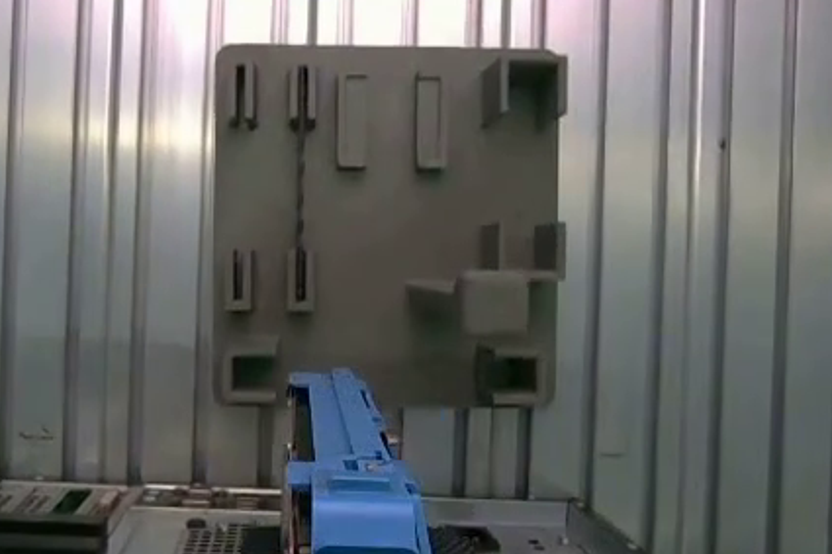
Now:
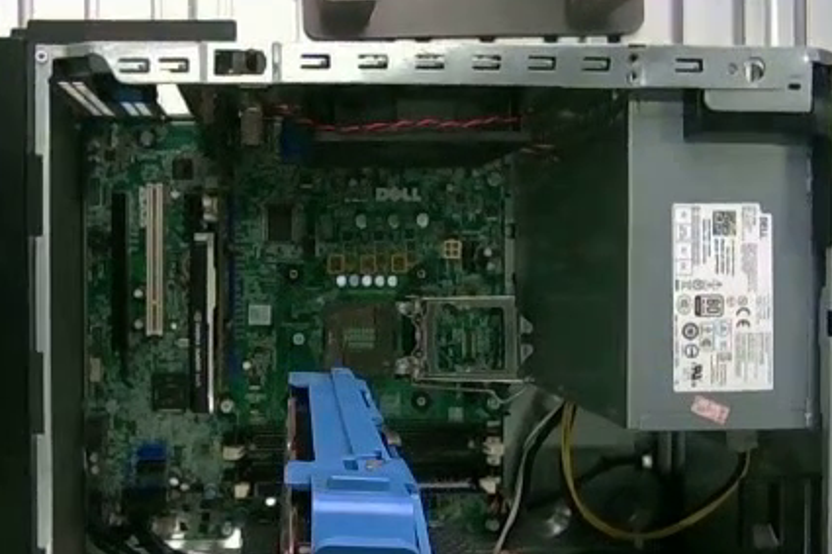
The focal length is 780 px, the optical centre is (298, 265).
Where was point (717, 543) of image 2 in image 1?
out of view
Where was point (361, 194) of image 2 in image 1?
out of view
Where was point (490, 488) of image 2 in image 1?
out of view
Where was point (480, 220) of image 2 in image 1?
out of view
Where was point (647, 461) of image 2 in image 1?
out of view
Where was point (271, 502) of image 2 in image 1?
out of view
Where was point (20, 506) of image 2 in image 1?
out of view
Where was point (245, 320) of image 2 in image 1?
out of view
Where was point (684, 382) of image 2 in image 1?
out of view
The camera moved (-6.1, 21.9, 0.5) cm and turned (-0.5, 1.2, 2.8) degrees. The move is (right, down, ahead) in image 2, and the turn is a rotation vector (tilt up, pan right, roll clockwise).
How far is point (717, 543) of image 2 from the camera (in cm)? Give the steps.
In image 1: out of view, so can't triangulate
Depth by eye: about 40.1 cm
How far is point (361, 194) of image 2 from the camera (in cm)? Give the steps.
In image 1: out of view, so can't triangulate
Depth by eye: about 45.4 cm
